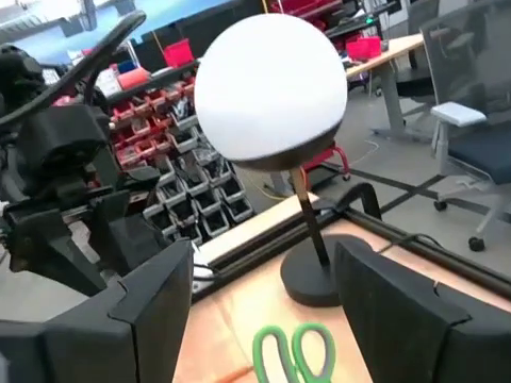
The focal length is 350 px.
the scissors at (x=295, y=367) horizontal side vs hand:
right
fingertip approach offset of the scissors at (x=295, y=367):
128mm
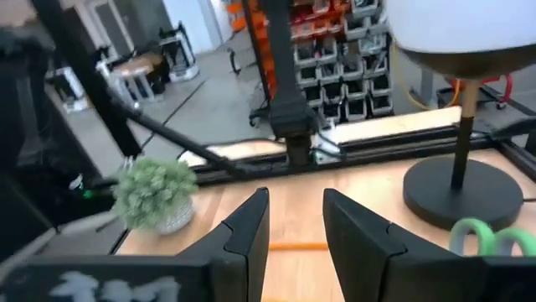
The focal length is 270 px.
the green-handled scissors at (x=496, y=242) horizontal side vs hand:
right
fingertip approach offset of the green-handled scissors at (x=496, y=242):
57mm
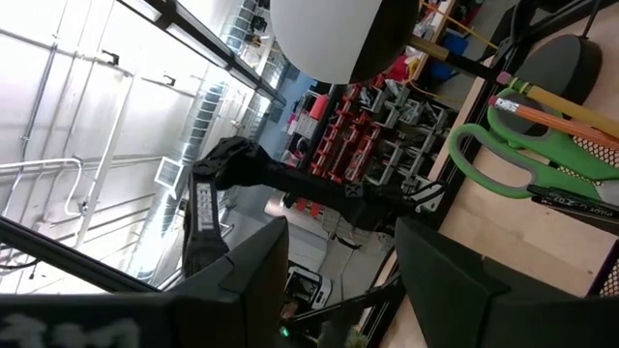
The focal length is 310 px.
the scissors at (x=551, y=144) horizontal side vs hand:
right
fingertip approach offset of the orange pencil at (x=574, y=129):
89mm
